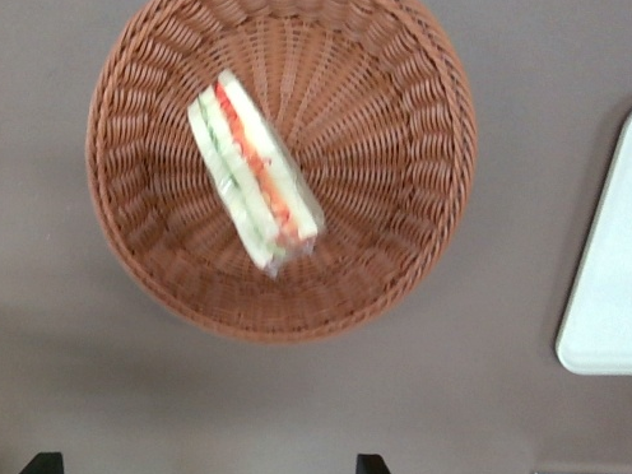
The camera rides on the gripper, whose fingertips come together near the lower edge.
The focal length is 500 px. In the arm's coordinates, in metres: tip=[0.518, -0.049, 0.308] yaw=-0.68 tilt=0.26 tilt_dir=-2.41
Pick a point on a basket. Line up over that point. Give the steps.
Basket: pixel (353, 71)
Where the gripper would land: (248, 218)
Offset right in the picture ≈ 0.083 m
Offset up in the picture ≈ 0.120 m
Picture right, in the arm's axes = (cos(yaw), sin(yaw)) = (cos(-0.68), sin(-0.68)) = (0.778, -0.629)
Picture up, in the arm's axes = (-sin(yaw), cos(yaw)) = (0.629, 0.778)
Move = offset right · picture right + offset up · picture up = 0.083 · (0.778, -0.629) + 0.120 · (0.629, 0.778) = (0.140, 0.041) m
Goal = tip + move = (0.518, -0.049) + (0.140, 0.041) = (0.658, -0.008) m
Distance to move = √(0.140² + 0.041²) = 0.146 m
Lined up to begin with (within 0.02 m)? 0.146 ≥ 0.02, so no
